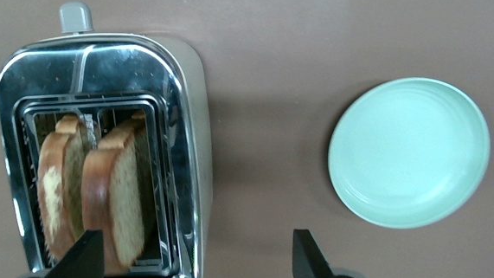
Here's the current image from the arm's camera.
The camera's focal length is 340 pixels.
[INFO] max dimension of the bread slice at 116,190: 0.103 metres.
